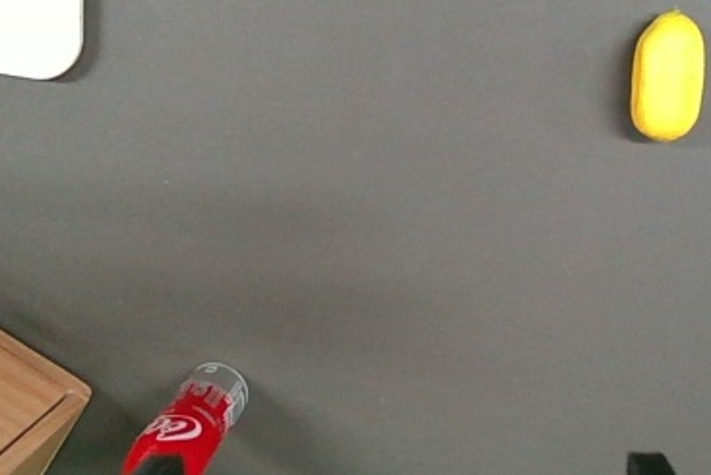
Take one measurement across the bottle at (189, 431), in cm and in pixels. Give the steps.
Actual size ≈ 4.8 cm
Edges: (160, 412), (216, 448)
Apparent size = √((216 − 160)² + (448 − 412)²) = 67 px
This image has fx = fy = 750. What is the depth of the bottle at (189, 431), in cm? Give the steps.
Distance = focal length × actual size / apparent size = 750 × 4.8 / 67 = 53.7 cm
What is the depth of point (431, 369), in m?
0.607
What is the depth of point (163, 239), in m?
0.588
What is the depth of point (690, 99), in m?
0.490
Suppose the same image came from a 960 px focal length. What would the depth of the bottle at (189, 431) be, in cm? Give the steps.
Distance = focal length × actual size / apparent size = 960 × 4.8 / 67 = 68.8 cm
